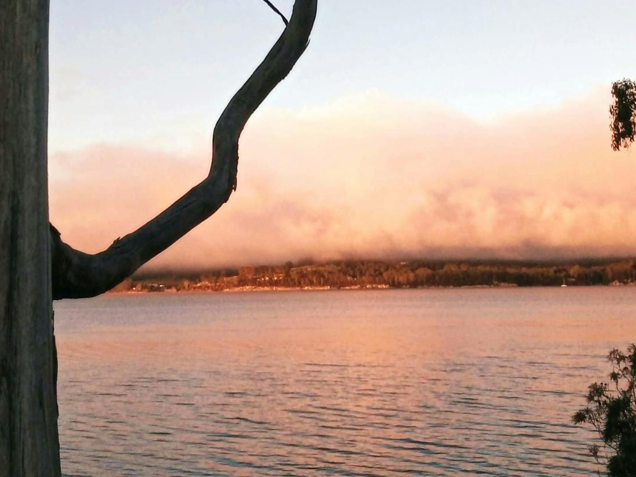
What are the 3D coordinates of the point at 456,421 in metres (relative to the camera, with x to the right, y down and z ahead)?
(5.08, 6.70, 30.49)

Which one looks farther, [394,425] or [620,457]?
[394,425]

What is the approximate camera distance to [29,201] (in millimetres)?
2592

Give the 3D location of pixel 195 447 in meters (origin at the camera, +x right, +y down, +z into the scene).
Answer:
(-3.97, 6.75, 27.07)

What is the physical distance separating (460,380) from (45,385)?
4304 cm

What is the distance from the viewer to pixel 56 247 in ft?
9.37

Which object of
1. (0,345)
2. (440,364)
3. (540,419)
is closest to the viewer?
(0,345)

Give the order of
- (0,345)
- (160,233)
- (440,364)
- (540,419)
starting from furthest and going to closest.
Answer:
(440,364) → (540,419) → (160,233) → (0,345)

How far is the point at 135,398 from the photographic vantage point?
40.3m

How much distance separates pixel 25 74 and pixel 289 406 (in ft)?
114

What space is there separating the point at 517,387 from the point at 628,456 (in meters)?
30.7

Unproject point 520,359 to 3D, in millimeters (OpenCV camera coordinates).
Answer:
(13168, 7849, 53754)

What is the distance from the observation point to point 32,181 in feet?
8.57

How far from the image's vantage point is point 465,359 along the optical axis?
2233 inches

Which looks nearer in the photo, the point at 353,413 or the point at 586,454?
the point at 586,454

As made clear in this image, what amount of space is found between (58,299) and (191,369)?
5287 cm

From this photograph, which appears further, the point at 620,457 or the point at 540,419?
the point at 540,419

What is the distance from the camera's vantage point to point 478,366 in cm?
5132

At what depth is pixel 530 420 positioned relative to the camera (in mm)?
29500

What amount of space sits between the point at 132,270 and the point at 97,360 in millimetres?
63828

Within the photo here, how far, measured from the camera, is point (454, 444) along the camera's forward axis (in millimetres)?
25999

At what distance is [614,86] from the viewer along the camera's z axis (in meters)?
9.97

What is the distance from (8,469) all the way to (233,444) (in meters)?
25.6
